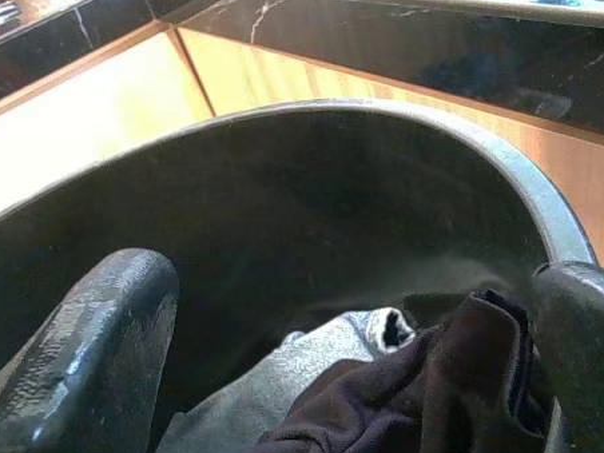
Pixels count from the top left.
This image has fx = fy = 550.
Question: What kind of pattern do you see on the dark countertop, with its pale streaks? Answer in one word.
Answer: Veined

Question: When you look at this photo, can you tell me which of the two, the spot at pixel (433, 88) or the grey garment at pixel (278, 372), is positioned farther away from the camera that took it? Answer in a sentence.
Answer: Between the spot at pixel (433, 88) and the grey garment at pixel (278, 372), the more distant from the lens is the spot at pixel (433, 88).

Question: What's the depth to the spot at pixel (35, 265)? Answer in a sentence.
Answer: The spot at pixel (35, 265) sits 0.284 meters from the camera.

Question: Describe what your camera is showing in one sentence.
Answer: Your two dark gripper fingers reach into a large black tub holding a dark garment and a greyish-blue one, with light brown cabinets and a dark countertop behind it.

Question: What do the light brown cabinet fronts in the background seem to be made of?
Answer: Wood or wood-look laminate

Question: What is the distance between the spot at pixel (579, 83) and the grey garment at pixel (278, 372), measured point to point? Answer in a sentence.
Answer: Between the spot at pixel (579, 83) and the grey garment at pixel (278, 372), the distance is 0.305 meters.

